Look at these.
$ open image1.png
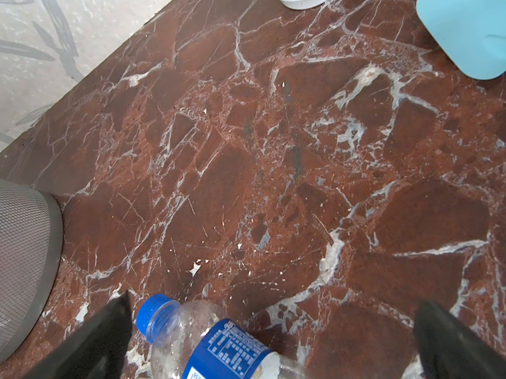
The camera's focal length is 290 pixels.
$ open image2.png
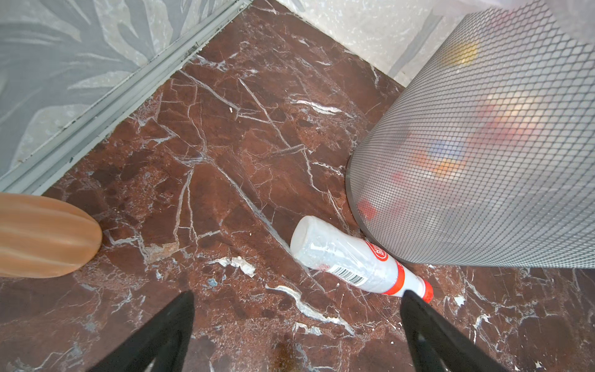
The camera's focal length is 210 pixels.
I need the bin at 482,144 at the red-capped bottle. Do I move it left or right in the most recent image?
Left
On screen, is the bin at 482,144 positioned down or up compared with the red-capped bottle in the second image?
Up
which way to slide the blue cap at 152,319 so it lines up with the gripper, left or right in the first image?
Right
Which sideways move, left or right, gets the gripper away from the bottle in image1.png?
Right
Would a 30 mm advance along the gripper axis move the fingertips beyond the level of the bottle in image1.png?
No
